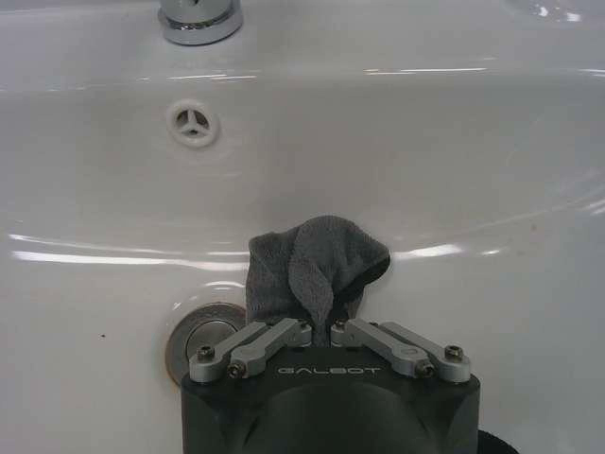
Which one is farther, camera-wise: the round drain at (194, 337) or the dark grey towel at (312, 265)? Depth comparison of the round drain at (194, 337) and the dark grey towel at (312, 265): the farther is the round drain.
Determine whether the point at (74, 154) is located at a distance greater than 20in from the camera. Write 1 for yes and 0 for no. 0
Distance from camera to the point at (468, 265): does it exceed 20in? Write 1 for yes and 0 for no. 0
Estimate, in the real 3D scene, the distance from the dark grey towel at (312, 265) to the round drain at (194, 337). In inches, please. Roughly is fine. The round drain at (194, 337) lies at a distance from the dark grey towel at (312, 265) of about 4in.
The point at (144, 69) is how far from the camera in inches? Roughly is fine. Measured from the camera, the point at (144, 69) is 8in away.
what's the real distance the point at (74, 154) to the point at (167, 285)
In inches, please. Roughly is fine. The point at (74, 154) and the point at (167, 285) sit about 4in from each other.
